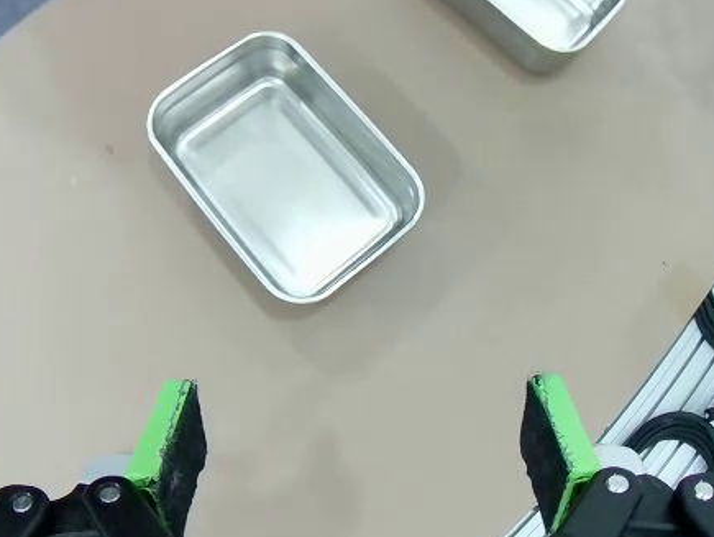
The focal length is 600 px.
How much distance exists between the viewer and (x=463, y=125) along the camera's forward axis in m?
0.46

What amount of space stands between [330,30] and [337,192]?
14.5 cm

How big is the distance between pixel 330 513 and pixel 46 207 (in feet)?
1.02

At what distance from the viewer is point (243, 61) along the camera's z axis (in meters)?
0.42

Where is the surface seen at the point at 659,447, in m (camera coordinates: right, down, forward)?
(0.329, 0.200, 0.576)

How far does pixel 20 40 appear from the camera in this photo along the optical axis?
0.44m

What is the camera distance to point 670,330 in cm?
45.1

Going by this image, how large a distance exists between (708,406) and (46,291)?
679 mm

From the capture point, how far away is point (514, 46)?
46.1 centimetres

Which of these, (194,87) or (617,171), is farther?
(617,171)

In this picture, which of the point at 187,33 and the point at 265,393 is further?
the point at 187,33

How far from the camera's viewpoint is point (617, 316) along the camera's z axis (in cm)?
44.9

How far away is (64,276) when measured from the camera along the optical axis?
409 millimetres

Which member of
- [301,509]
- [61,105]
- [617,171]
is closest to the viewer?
[301,509]

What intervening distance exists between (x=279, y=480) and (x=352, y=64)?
32.5cm

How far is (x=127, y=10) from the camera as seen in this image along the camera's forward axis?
0.45m

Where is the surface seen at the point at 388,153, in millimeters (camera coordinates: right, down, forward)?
(21, -77, 397)

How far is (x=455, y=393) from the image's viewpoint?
16.71 inches

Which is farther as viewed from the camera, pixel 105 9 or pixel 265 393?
pixel 105 9

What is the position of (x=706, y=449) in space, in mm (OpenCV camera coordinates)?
(395, 210, 575)

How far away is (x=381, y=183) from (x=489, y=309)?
0.408 feet

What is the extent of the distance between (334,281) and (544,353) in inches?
6.68

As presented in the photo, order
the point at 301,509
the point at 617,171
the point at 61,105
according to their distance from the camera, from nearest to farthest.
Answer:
the point at 301,509 → the point at 61,105 → the point at 617,171
